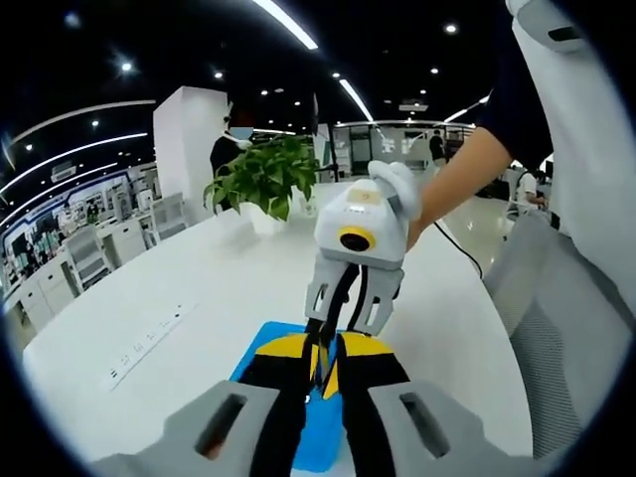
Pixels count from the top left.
Is the camera closer to point (x=215, y=256) than to point (x=357, y=239)? Yes or no?
No
In terms of distance from the camera, by what margin does point (x=415, y=128) exceed point (x=208, y=176)?
1819 mm
Which one is less deep in the scene, point (x=199, y=315) or point (x=239, y=182)?
Point (x=199, y=315)
depth from camera for point (x=178, y=96)
2073 mm
If I drew a straight line from point (x=357, y=239) to point (x=239, y=182), how long would it be?
564 mm
